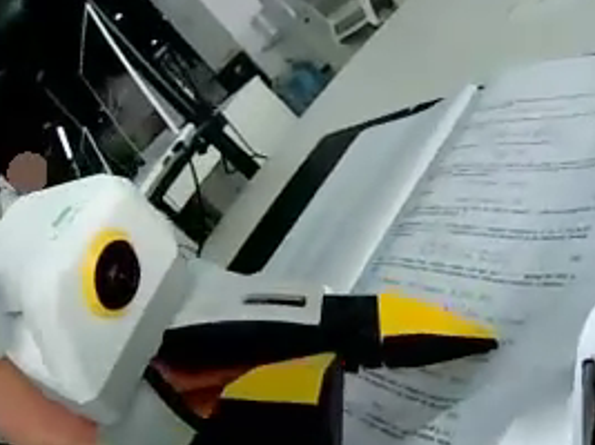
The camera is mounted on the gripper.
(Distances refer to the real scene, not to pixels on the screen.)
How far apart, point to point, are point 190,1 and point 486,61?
Estimated: 4.564 meters.
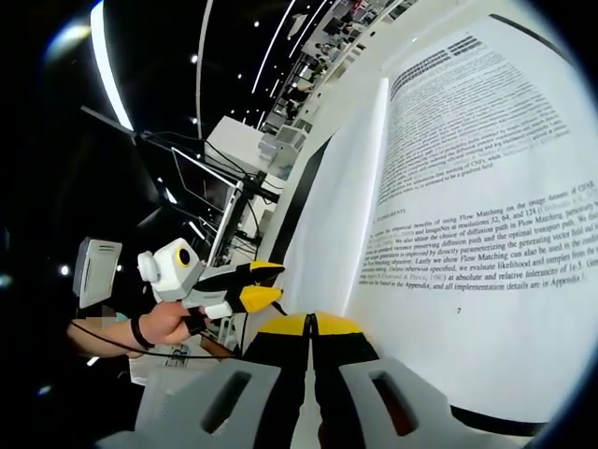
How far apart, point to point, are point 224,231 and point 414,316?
Estimated: 0.520 meters.
